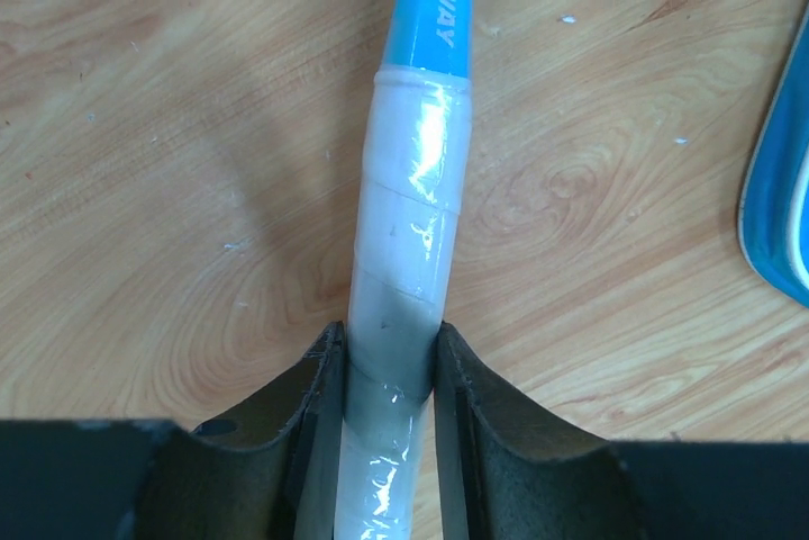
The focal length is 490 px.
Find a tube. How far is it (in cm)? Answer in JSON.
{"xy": [420, 109], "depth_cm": 11.2}
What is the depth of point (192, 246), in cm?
14.3
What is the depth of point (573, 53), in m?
0.142
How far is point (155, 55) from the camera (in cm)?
12.7
